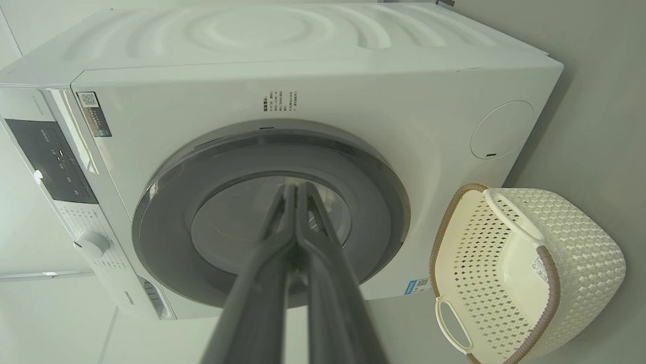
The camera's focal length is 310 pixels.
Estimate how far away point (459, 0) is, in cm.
70.8
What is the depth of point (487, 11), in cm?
62.1
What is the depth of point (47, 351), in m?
1.186
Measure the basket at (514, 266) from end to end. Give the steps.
Real span ≈ 30.5 cm
Edge pixels: (447, 338), (573, 205)
Span in pixels = √((573 − 447)² + (338 − 205)²) = 183 px
